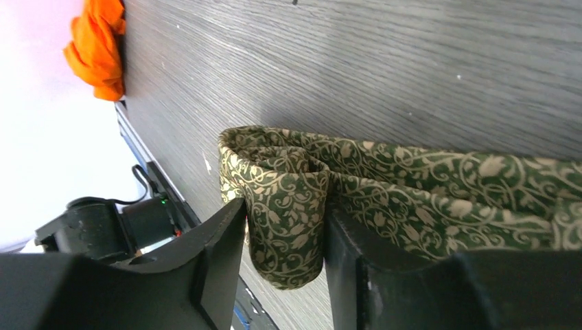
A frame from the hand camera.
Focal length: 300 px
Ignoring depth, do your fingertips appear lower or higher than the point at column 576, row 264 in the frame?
In the frame, the fingertips appear higher than the point at column 576, row 264.
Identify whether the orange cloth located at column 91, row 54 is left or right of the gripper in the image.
With the gripper as reference, the orange cloth sits to the left.
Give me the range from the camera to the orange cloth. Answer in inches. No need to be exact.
The estimated depth of the orange cloth from the camera is 15 inches.
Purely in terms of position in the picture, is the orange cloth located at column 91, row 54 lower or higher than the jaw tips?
In the picture, the orange cloth located at column 91, row 54 appears higher than the jaw tips.
